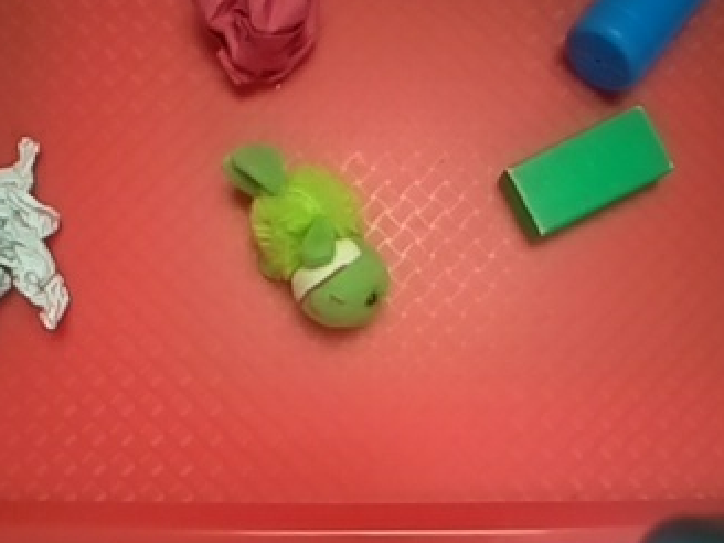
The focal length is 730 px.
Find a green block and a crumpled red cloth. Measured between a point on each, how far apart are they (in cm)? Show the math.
Green block: at (586, 171), depth ≈ 28.5 cm
Crumpled red cloth: at (254, 7), depth ≈ 26.9 cm
Gap across the image ≈ 14.1 cm
Depth gap = 28.5 - 26.9 = 1.6 cm
Straight-line distance = sqrt(gap across the image^2 + depth gap^2) = sqrt(14.1^2 + 1.6^2) = 14.2 cm
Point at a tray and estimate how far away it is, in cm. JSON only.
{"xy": [356, 519], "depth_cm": 27.8}
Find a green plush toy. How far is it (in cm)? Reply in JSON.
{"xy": [310, 239], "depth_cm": 26.0}
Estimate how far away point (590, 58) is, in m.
0.28
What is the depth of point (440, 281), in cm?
29.1
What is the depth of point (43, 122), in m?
0.29
